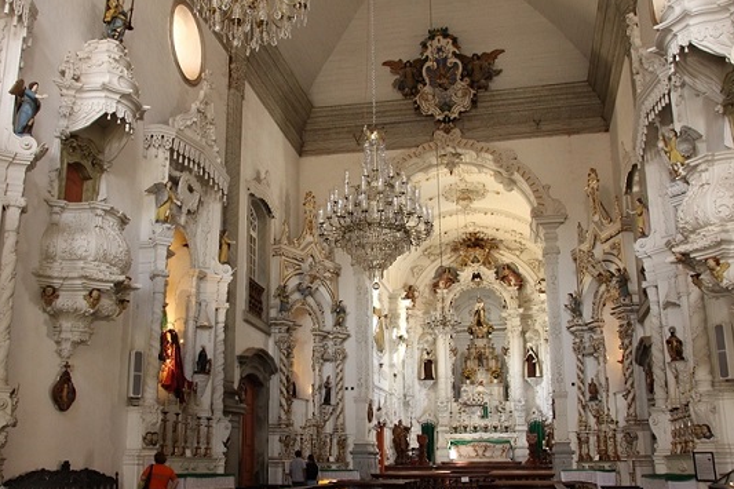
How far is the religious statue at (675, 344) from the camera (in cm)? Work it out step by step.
Opposite edges: (672, 326), (676, 361)
Actual span ≈ 40.1 cm
Span in pixels = sqrt((676 - 672)^2 + (361 - 326)^2) = 35 px
Focal length ≈ 820 px
Depth = focal length * actual span / span in pixels = 820 * 40.1 / 35 = 939.5 cm
